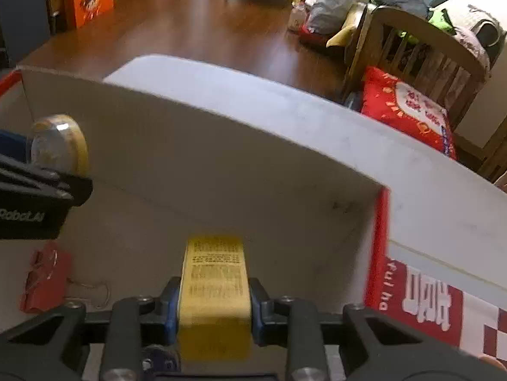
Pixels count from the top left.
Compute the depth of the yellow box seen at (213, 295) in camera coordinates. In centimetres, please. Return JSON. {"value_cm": 11.5}
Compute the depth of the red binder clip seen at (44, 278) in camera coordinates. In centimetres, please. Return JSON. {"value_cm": 20.2}
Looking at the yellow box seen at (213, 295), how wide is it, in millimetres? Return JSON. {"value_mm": 27}
